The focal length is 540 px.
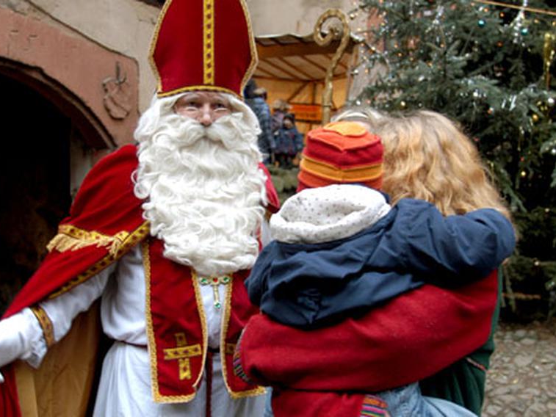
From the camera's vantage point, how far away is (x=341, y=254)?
1105 millimetres

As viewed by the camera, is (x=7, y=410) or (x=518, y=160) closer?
(x=7, y=410)

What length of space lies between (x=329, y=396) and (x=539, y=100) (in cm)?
373

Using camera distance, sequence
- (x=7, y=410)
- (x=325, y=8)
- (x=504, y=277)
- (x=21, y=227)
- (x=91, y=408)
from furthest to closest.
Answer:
(x=325, y=8)
(x=21, y=227)
(x=504, y=277)
(x=91, y=408)
(x=7, y=410)

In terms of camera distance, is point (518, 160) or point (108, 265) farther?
point (518, 160)

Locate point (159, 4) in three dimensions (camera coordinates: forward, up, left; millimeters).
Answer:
(3929, 1477, 859)

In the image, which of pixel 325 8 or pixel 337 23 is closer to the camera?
pixel 337 23

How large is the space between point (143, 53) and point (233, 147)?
1982 millimetres

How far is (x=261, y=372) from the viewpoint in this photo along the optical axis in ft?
3.84

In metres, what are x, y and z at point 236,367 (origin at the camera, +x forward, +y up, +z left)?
(1.37, -0.40, 0.10)

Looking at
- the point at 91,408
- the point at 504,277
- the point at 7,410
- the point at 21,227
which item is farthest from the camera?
the point at 21,227

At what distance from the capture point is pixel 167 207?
200 centimetres

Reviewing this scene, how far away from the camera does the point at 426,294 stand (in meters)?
1.11

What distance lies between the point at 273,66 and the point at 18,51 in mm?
7595

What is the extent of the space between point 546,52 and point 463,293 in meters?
3.56

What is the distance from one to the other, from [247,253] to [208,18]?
3.04 feet

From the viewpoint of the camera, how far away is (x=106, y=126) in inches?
141

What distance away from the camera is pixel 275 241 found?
129cm

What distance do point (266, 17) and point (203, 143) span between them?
23.8 ft

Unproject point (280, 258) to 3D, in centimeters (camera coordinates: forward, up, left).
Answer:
(120, -11, -1)

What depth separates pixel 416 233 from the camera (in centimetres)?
110

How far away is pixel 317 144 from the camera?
1.23m

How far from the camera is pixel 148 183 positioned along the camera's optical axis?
6.67 feet
